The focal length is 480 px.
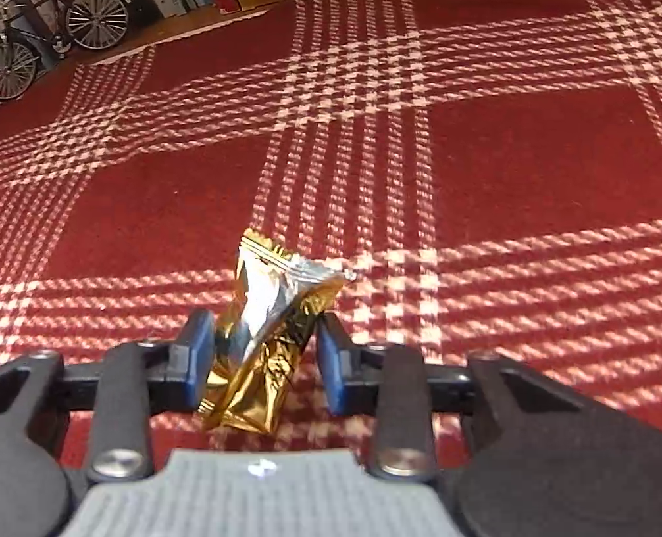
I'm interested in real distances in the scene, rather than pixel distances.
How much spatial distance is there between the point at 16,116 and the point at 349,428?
0.404m

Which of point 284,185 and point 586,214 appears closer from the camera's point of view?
point 586,214

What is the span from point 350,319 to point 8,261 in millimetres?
215

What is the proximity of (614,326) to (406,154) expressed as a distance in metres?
0.124

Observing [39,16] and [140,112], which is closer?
[140,112]

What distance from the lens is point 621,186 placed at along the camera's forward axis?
0.617ft

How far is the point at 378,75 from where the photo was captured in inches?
10.48

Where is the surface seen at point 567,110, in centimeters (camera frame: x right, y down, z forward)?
(12.2, -7.4, 21.7)

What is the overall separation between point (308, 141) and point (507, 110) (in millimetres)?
105

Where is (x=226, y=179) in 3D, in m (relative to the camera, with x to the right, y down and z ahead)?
(-0.054, -0.046, 0.249)

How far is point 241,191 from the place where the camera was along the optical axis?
241 mm

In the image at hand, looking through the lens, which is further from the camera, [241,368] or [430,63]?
[430,63]

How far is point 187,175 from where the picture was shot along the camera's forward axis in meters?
0.258

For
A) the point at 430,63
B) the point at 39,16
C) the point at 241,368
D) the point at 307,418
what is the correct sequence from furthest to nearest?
the point at 39,16, the point at 430,63, the point at 307,418, the point at 241,368

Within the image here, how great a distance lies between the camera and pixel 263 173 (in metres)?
0.245

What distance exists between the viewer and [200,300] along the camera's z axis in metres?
0.210

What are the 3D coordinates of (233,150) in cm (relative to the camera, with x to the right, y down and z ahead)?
(-5.3, -6.5, 26.0)

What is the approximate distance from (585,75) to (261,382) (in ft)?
0.744

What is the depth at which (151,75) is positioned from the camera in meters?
0.332

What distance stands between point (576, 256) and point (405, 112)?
117 mm

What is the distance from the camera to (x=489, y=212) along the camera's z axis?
200mm

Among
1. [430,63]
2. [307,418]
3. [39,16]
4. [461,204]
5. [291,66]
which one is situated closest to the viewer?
[307,418]

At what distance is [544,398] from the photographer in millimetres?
79
